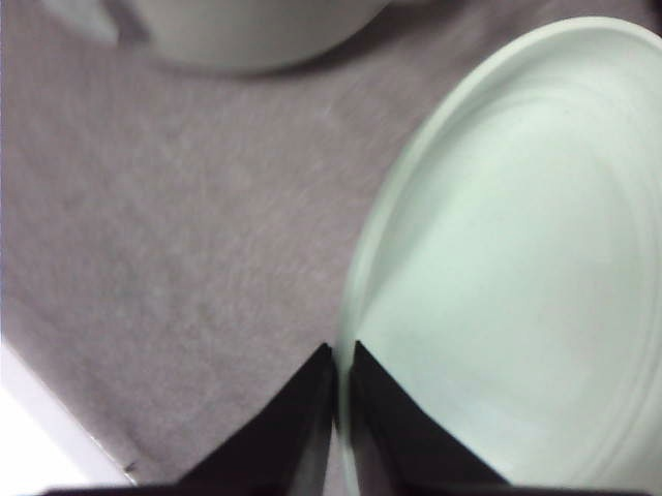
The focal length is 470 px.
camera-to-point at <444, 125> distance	12.0 centimetres
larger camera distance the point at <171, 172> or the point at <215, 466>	The point at <171, 172>
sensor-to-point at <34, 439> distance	27.7 centimetres
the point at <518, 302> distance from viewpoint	16.8 centimetres
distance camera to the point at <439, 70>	31.4 centimetres
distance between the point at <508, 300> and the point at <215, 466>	12.3 centimetres
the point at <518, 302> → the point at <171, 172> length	21.7 centimetres
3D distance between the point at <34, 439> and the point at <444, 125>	29.8 centimetres
